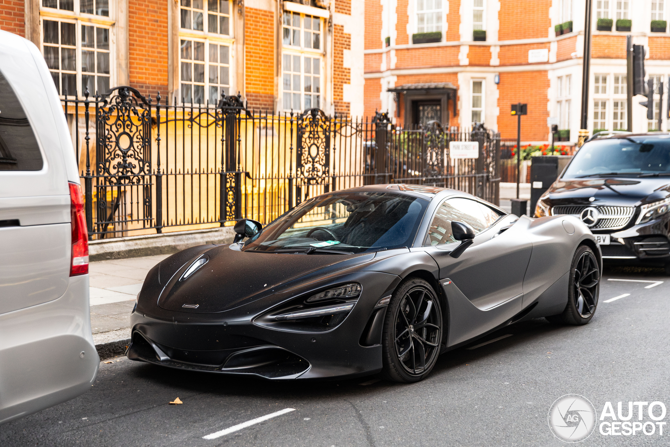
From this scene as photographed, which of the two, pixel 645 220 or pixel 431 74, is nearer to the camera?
pixel 645 220

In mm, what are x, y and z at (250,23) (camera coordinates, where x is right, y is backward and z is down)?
(-1740, -14820, -4123)

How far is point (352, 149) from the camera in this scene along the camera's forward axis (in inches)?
672

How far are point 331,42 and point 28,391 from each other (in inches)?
567

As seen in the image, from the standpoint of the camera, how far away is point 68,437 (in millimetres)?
3920

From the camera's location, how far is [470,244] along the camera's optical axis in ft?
18.0

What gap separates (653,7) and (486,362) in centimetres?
2994

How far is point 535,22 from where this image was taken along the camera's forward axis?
31.9m

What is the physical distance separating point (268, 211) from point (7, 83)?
11.0 m

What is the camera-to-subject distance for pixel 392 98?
113 ft

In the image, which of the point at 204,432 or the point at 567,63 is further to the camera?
the point at 567,63

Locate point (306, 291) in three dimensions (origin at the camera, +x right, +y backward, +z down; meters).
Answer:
(-0.17, -4.45, 0.42)

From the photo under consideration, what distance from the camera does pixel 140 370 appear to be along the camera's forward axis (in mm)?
5281

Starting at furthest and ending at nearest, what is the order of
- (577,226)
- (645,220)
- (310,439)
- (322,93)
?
(322,93) → (645,220) → (577,226) → (310,439)

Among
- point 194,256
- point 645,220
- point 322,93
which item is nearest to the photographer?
point 194,256

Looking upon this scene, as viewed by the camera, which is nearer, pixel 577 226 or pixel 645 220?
pixel 577 226

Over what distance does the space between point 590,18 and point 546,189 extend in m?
5.26

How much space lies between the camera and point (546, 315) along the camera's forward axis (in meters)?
6.38

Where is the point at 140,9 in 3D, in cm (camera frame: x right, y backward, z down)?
(-349, -1287, -383)

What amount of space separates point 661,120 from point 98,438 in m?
18.2

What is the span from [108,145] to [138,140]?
0.45 m

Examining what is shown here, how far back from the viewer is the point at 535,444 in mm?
3867

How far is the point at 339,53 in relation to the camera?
1686 cm
